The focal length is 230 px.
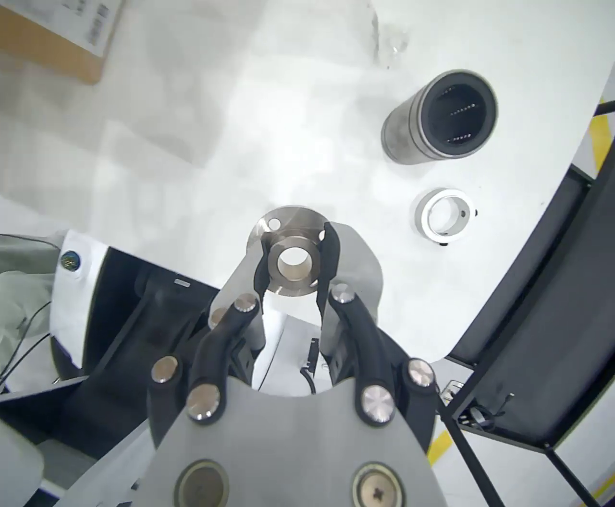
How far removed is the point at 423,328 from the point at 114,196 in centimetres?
35.1

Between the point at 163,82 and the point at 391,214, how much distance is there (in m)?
0.24

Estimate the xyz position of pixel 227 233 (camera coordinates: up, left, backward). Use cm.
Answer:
(1.0, 7.0, -22.7)

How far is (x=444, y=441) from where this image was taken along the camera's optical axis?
107.7 cm

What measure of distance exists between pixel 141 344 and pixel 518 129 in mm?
769

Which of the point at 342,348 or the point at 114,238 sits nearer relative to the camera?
the point at 342,348

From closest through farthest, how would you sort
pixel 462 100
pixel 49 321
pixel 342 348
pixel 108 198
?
pixel 342 348 → pixel 462 100 → pixel 108 198 → pixel 49 321

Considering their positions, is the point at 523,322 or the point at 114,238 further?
the point at 523,322

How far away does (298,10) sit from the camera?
17.5cm

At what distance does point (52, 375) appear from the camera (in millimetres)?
595

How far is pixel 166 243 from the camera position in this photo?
232 millimetres

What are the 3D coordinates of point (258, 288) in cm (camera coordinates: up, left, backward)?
(-2.0, 1.8, -10.3)

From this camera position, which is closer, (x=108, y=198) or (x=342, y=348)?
(x=342, y=348)

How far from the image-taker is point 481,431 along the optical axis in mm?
482

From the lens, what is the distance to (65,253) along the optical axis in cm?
47.9

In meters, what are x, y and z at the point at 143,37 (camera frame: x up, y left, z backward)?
(0.181, 0.134, -0.184)

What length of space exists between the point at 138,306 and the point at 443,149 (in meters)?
0.69

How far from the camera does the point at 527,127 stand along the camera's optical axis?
186mm

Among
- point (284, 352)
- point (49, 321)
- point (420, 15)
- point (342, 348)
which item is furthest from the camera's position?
point (284, 352)

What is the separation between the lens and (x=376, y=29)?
0.17 metres

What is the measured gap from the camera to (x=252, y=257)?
0.11 meters

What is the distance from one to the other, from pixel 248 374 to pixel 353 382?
41 millimetres

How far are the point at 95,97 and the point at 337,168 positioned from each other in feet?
0.76
